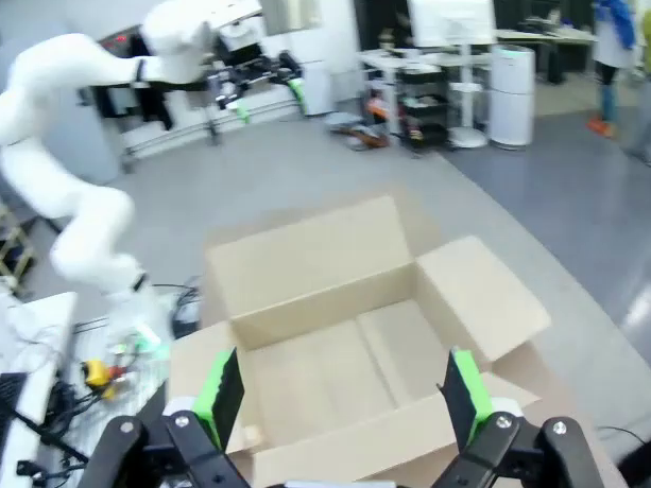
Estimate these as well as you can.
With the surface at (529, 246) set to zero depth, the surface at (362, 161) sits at one hundred centimetres.
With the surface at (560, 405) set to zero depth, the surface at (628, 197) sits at one hundred seventy-two centimetres.
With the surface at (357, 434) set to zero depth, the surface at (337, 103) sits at three hundred seventy-two centimetres.
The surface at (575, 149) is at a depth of two hundred eighty-four centimetres.
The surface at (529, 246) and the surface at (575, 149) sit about one hundred sixty centimetres from each other.
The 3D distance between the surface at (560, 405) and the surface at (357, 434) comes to thirty-five centimetres.
